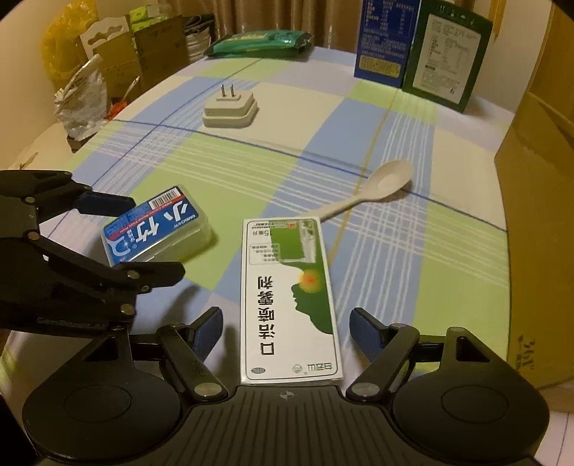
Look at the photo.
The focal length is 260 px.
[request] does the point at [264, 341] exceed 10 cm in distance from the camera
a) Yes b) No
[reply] a
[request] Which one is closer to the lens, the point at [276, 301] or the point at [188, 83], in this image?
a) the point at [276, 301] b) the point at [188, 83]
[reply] a
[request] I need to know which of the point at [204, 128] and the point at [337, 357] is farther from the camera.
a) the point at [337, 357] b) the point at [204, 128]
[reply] b
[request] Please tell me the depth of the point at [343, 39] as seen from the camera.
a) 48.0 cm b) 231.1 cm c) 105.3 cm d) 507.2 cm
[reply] c
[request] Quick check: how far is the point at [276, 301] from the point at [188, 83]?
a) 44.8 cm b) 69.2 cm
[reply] a
